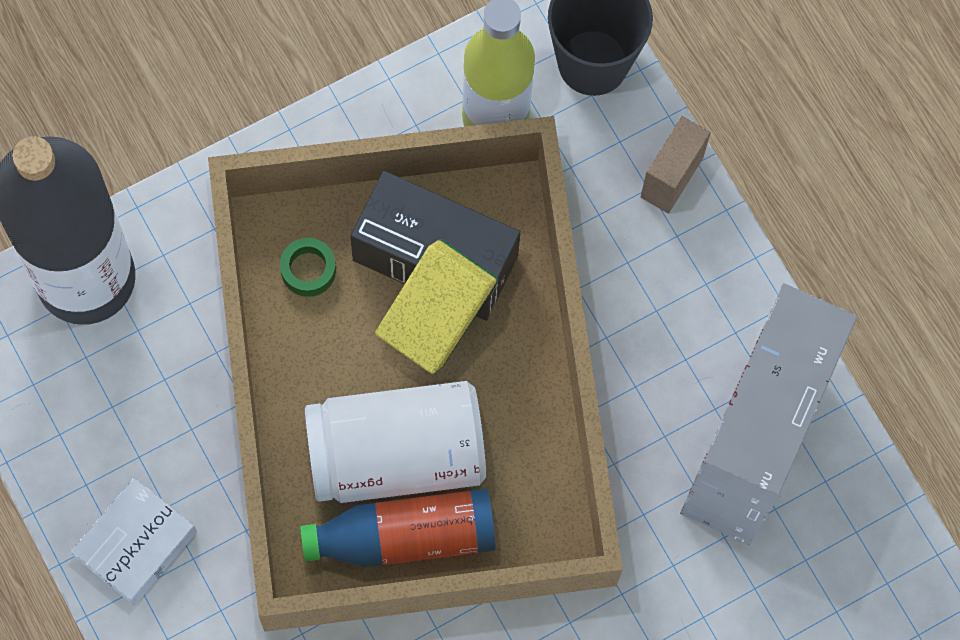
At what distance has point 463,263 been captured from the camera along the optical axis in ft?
7.09

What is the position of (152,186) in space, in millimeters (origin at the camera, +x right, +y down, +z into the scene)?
(-289, -118, 2286)

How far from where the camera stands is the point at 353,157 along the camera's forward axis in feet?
7.30

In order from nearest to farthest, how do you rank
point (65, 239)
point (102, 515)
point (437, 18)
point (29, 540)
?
point (65, 239), point (102, 515), point (29, 540), point (437, 18)

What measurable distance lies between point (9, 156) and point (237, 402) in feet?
0.94

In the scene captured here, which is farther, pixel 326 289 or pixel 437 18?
pixel 437 18

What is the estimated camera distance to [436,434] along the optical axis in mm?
2134

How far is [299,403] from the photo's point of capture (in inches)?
87.80

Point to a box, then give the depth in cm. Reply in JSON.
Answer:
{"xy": [421, 223], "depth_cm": 220.2}

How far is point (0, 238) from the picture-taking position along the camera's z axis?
3201 millimetres

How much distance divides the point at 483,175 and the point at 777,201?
1.01 m

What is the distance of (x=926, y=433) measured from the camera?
3.15 meters

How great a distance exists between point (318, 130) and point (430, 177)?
11.0cm

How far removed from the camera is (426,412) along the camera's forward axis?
214.0 centimetres

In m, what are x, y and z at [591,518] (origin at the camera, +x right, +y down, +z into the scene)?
(0.095, 0.169, 2.201)

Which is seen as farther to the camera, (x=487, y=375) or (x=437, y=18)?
(x=437, y=18)

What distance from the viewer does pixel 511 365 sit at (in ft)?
7.36

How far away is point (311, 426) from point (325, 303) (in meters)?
0.15
